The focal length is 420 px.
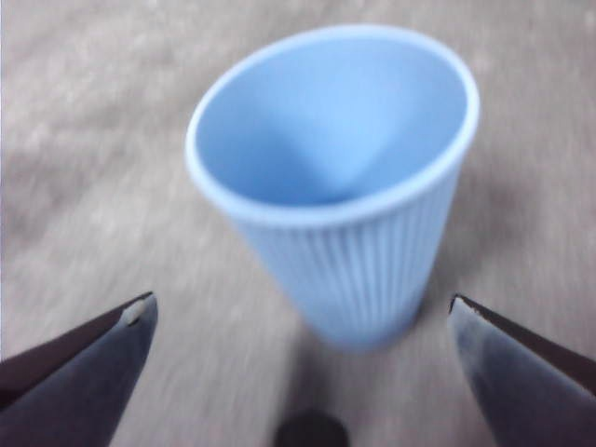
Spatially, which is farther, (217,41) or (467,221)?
(217,41)

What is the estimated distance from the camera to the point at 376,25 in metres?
0.35

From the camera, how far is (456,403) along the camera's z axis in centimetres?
16.2

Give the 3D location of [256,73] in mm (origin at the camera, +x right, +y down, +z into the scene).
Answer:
(-16, -50, 141)

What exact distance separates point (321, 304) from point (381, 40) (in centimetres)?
9.0

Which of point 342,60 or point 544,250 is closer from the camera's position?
point 342,60

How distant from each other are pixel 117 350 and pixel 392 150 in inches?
4.45

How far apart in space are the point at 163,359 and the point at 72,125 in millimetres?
235

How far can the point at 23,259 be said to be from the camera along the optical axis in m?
0.25

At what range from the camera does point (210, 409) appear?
7.02 inches

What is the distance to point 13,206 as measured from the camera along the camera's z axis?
0.29 m

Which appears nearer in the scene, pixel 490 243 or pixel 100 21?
pixel 490 243

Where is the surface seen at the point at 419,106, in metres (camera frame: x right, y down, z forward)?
(0.038, -0.038, 0.139)

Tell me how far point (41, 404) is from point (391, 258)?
8.6 cm

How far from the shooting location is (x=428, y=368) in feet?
0.56

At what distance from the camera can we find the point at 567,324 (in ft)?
0.56

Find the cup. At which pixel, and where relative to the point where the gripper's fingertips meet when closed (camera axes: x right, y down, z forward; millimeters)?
[335, 186], offset (13, -41, 49)

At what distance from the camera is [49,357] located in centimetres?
8.8
